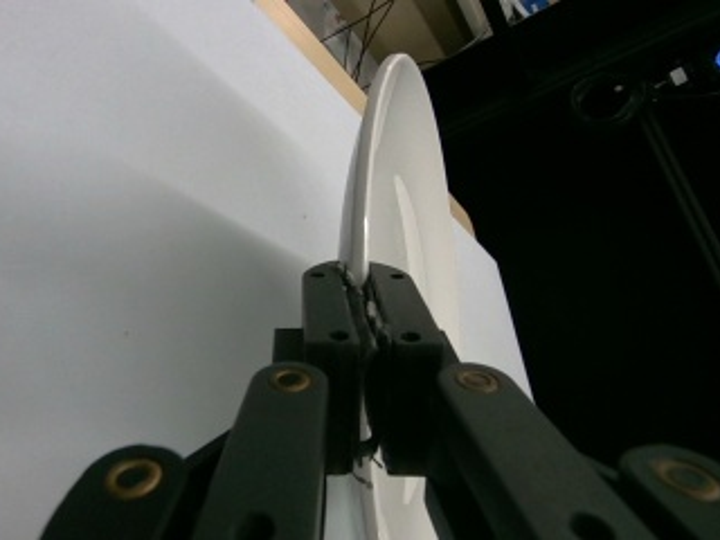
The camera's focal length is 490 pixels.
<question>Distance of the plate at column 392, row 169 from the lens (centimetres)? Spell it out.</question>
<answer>Twenty-three centimetres.</answer>
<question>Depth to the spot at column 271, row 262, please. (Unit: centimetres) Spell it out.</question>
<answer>Twenty-five centimetres.</answer>
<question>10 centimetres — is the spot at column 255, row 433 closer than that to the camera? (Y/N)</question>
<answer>Y.</answer>
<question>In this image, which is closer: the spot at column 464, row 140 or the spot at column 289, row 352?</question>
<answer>The spot at column 289, row 352.</answer>
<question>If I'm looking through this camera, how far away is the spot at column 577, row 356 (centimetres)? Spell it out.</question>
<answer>One hundred twelve centimetres.</answer>
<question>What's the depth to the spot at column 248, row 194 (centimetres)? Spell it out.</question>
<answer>Twenty-five centimetres.</answer>
